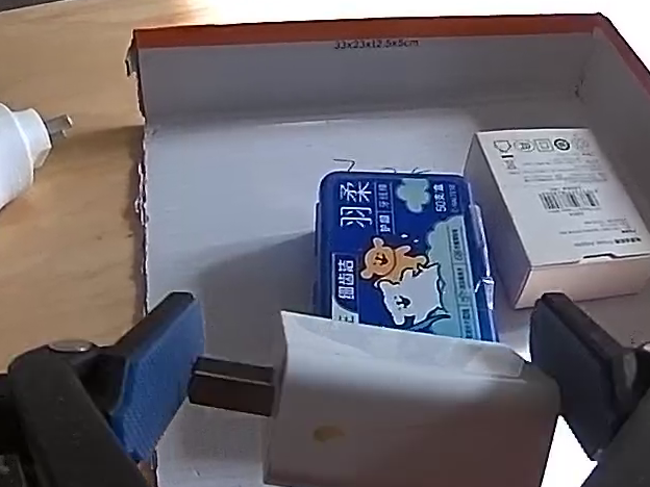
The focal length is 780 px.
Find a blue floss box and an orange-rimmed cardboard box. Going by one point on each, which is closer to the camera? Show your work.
Blue floss box: pixel (403, 242), depth: about 26.6 cm
Orange-rimmed cardboard box: pixel (363, 75), depth: about 36.0 cm
Compare the depths: 26.6 < 36.0
Closer: blue floss box
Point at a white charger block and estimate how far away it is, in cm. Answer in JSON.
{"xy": [408, 436], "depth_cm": 11.7}
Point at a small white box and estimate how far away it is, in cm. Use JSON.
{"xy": [565, 210], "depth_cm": 29.3}
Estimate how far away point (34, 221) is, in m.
0.301
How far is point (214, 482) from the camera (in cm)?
22.4
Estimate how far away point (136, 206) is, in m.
0.309
